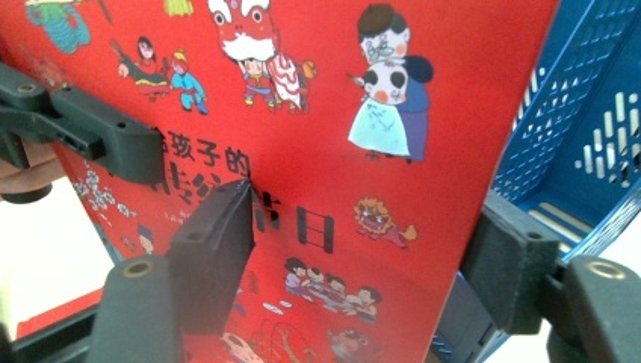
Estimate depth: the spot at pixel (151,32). The camera is 9.5 centimeters from the spot at pixel (151,32).
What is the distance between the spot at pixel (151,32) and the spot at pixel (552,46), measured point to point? I'd say 39.3 centimeters.
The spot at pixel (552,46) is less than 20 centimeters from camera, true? no
